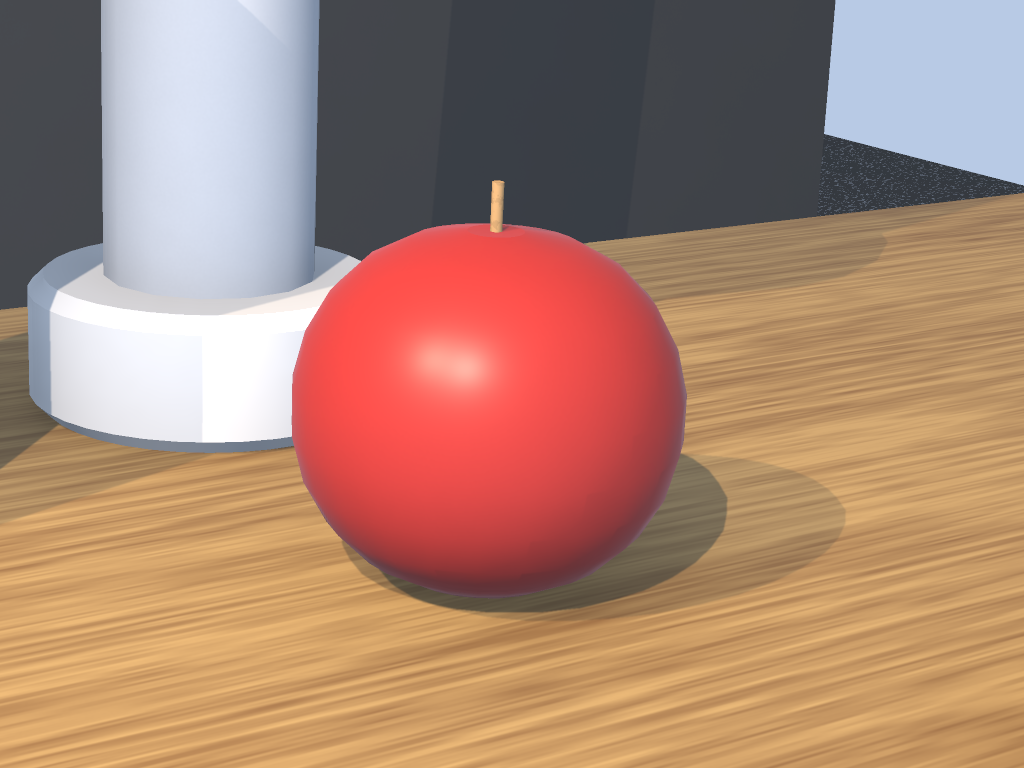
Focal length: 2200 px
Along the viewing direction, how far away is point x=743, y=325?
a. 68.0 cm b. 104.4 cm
a
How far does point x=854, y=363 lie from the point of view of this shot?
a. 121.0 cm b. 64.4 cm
b
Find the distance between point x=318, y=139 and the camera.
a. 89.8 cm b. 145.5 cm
a
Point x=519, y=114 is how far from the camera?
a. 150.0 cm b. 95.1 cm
b
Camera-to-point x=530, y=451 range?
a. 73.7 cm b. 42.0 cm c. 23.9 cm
b
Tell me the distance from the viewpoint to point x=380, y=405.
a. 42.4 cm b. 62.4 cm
a
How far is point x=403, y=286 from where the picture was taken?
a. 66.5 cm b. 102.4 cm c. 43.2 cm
c
